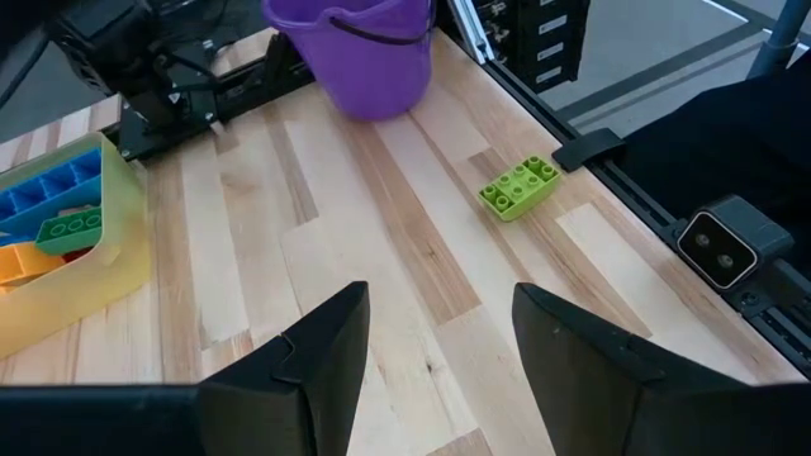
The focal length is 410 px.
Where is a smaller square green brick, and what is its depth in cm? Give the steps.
Pixel: (522, 188)
Opposite edges: (509, 171), (534, 206)
Size in pixels = sqrt((534 - 509)^2 + (206 - 171)^2) = 43 px
Actual size ≈ 3.7 cm
Distance = focal length * actual size / size in pixels = 410 * 3.7 / 43 = 35.3 cm
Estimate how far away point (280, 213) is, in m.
0.407
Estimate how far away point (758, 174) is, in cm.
33.0
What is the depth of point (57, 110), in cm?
247.0
